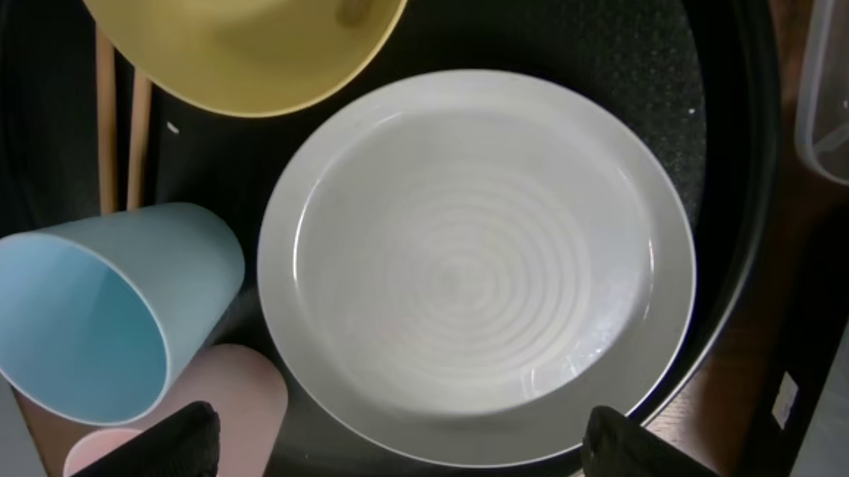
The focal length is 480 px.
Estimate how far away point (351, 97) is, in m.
0.204
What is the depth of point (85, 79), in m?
0.220
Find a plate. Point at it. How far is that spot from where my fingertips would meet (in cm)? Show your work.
Where the fingertips would meet: at (397, 429), depth ≈ 9.5 cm
Plate: at (479, 267), depth ≈ 22.1 cm
Ahead = object depth - fingertip depth = 22.1 - 9.5 = 12.6 cm
Right of the fingertips ≈ 3.8 cm
Down from the fingertips ≈ -2.9 cm
Straight-line distance = sqrt(ahead^2 + right^2 + down^2) = sqrt(12.6^2 + 3.8^2 + (-2.9)^2) = 13.5 cm
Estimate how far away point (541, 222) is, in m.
0.209
